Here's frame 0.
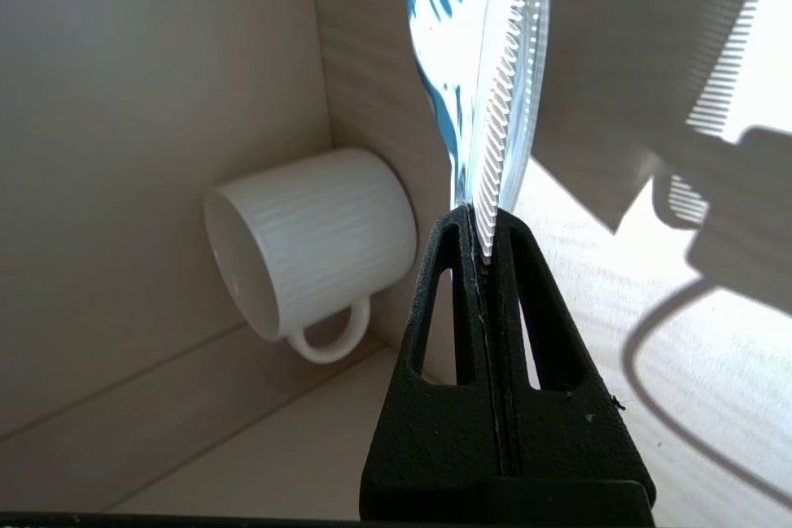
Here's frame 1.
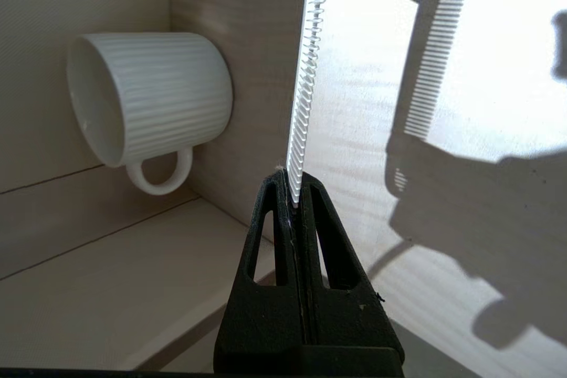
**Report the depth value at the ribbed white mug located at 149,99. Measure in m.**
0.226 m

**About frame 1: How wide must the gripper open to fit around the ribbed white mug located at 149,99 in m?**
0.122 m

